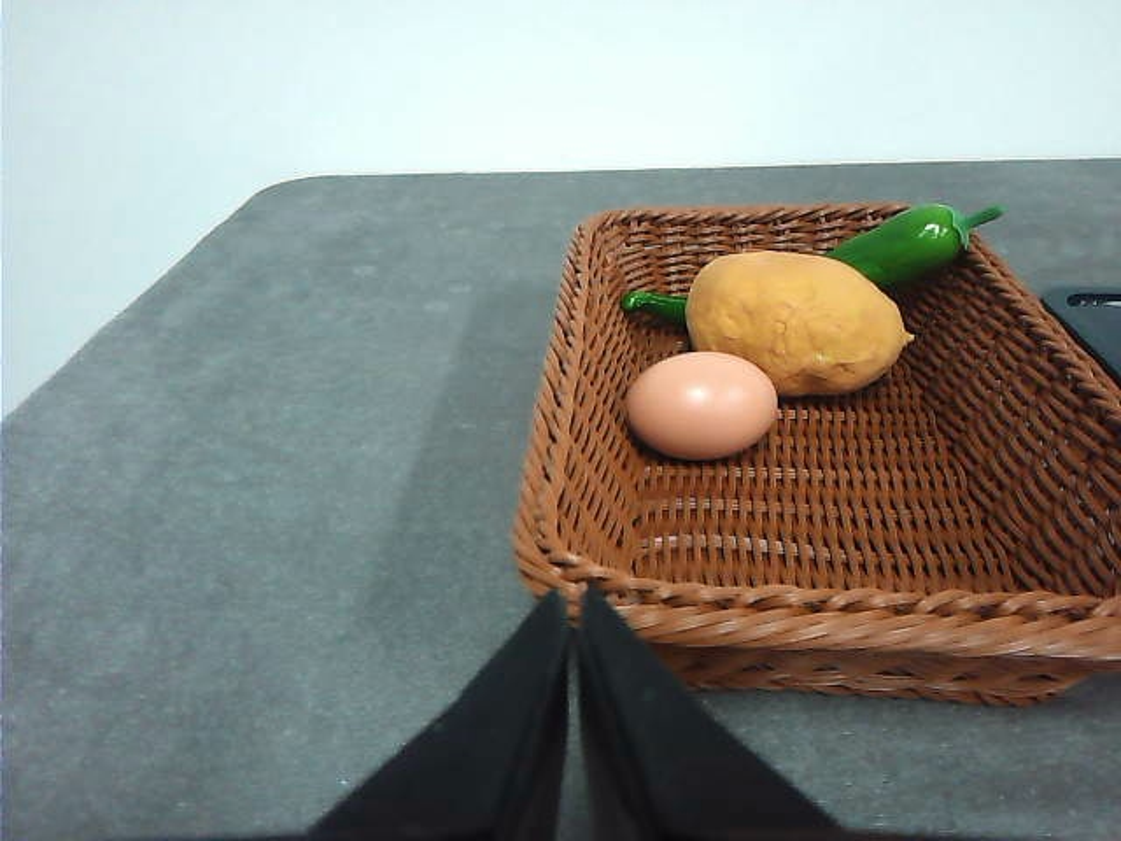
Which is farther from the spot the photo was taken from, the green pepper or the wicker basket?
green pepper
What distance separates the wicker basket at pixel x=824, y=508 from the pale egg at pixel x=701, y=403? Answer in meters. Round it.
0.06
Estimate the distance from the camera to the orange fruit. Answer in meters. Round it.
0.33
